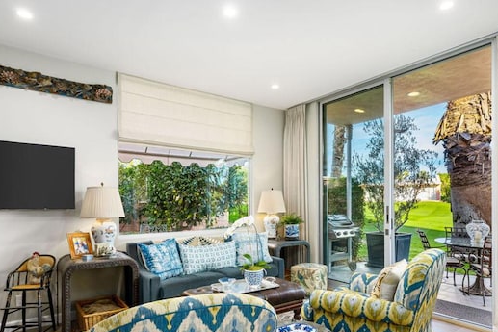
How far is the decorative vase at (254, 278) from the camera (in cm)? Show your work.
Opposite edges: (243, 277), (263, 277)
True size ≈ 18.1 cm
Size in the image = 263 − 243 = 20 px
Focal length ≈ 340 px
Distance from the camera = focal length × true size ÷ size in the image = 340 × 18.1 ÷ 20 = 307.7 cm
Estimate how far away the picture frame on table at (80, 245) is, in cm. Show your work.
Opposite edges: (74, 231), (79, 258)
True size ≈ 28.1 cm
Size in the image = √((79 − 74)² + (258 − 231)²) = 27 px
Distance from the camera = focal length × true size ÷ size in the image = 340 × 28.1 ÷ 27 = 353.9 cm
